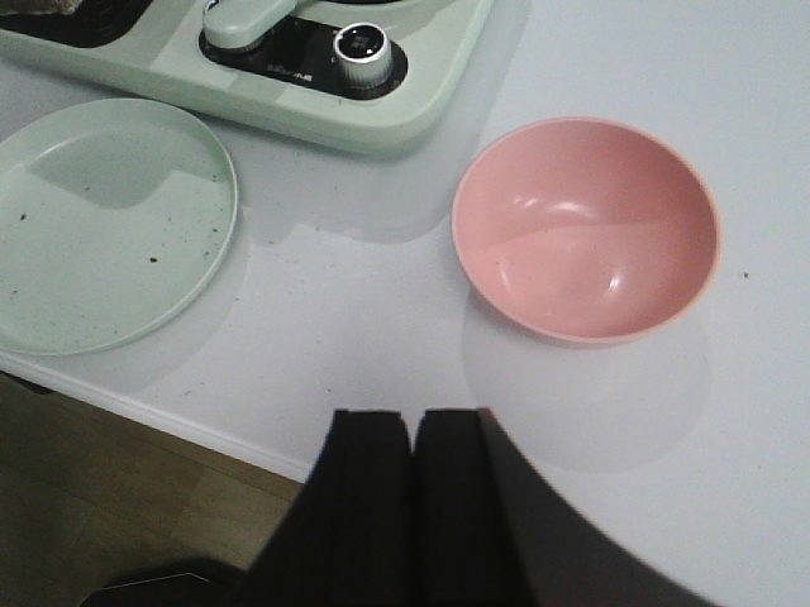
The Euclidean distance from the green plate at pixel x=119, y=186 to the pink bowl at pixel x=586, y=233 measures 30.1 cm.
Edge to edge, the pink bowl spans 13.3 cm.
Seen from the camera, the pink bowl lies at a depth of 37.3 cm.
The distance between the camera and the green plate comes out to 41.4 cm.
